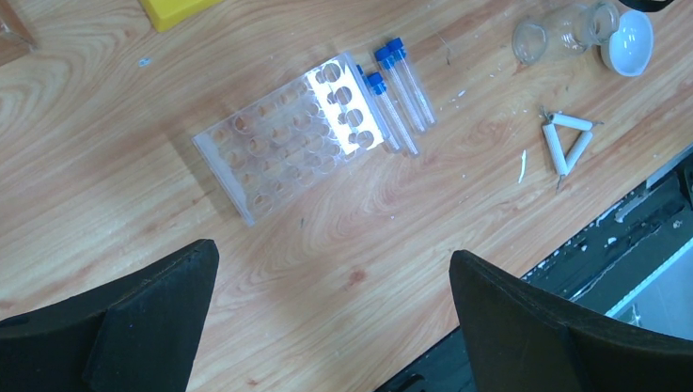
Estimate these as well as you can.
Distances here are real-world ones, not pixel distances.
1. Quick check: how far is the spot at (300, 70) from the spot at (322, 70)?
About 19 mm.
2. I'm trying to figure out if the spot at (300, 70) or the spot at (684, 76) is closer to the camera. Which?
The spot at (300, 70).
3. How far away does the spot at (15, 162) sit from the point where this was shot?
About 267 mm.
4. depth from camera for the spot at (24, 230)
About 274 mm.
